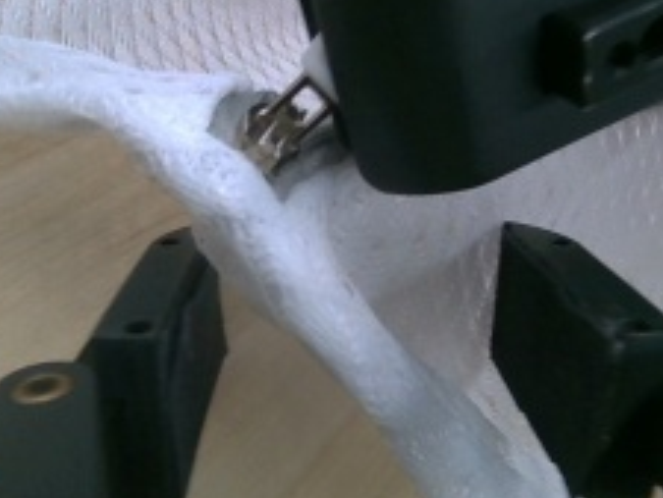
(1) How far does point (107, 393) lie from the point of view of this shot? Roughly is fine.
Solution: Its depth is about 69 millimeters.
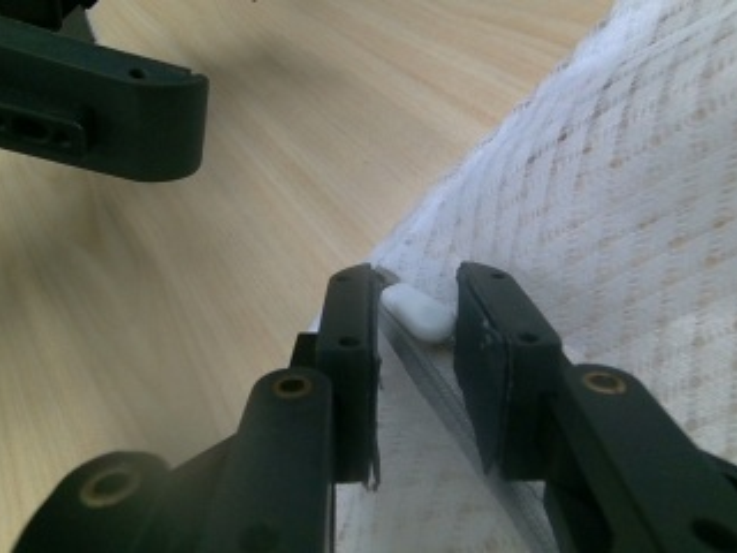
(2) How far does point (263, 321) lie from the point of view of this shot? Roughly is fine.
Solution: Its depth is about 145 millimeters.
